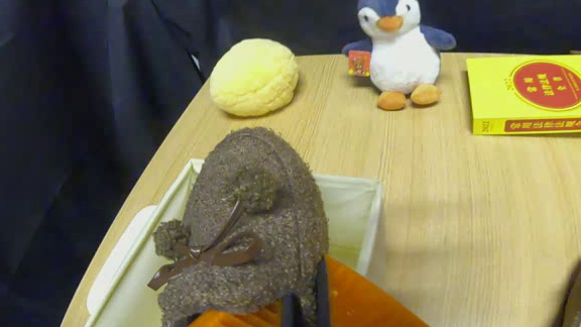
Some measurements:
<question>please estimate depth for the open white storage box located at <357, 209></question>
<answer>27.6 cm.</answer>
<question>Depth reading at the penguin toy located at <398, 48>?</question>
<answer>46.6 cm.</answer>
<question>Is it the point at <149, 86> or the yellow bun-shaped plush located at <253, 78> that's closer to the camera?</question>
<answer>The yellow bun-shaped plush located at <253, 78>.</answer>
<question>If I drew a straight line from the brown fuzzy shoe located at <247, 224> to the penguin toy located at <398, 48>, how long would it be?</question>
<answer>44.4 cm.</answer>
<question>Along the viewing direction, how far away is the yellow book located at <542, 96>?</question>
<answer>38.9 cm.</answer>
<question>The point at <479, 321> and the brown fuzzy shoe located at <247, 224>: which of them is farther from the lens?</question>
<answer>The point at <479, 321>.</answer>
<question>How far off is the point at <134, 98> from whoever took this picture?</question>
<answer>86.7 cm.</answer>
